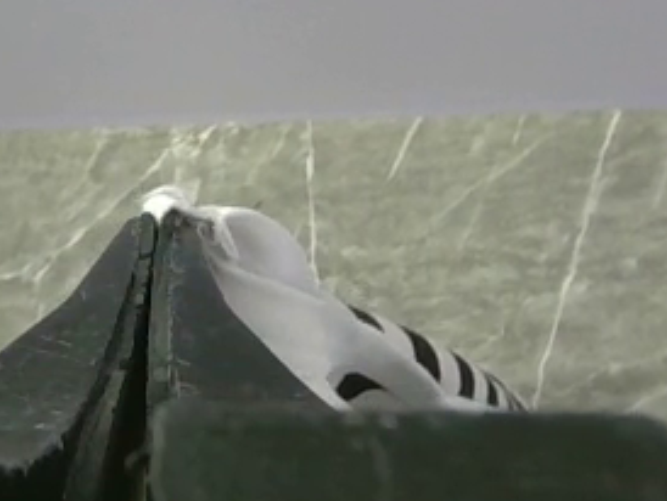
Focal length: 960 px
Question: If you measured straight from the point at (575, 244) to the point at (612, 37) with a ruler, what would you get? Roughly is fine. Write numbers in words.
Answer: one hundred fifty millimetres

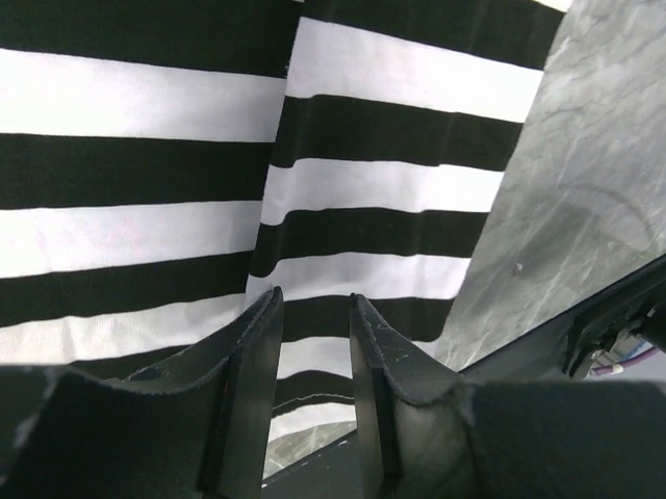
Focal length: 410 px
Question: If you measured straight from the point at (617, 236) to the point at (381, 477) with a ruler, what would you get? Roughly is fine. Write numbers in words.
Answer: two hundred seventy-three millimetres

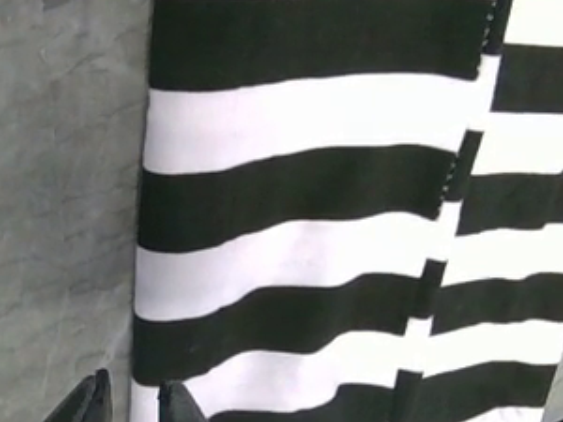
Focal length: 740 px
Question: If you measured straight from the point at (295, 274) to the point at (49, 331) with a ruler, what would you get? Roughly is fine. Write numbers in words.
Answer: seventy millimetres

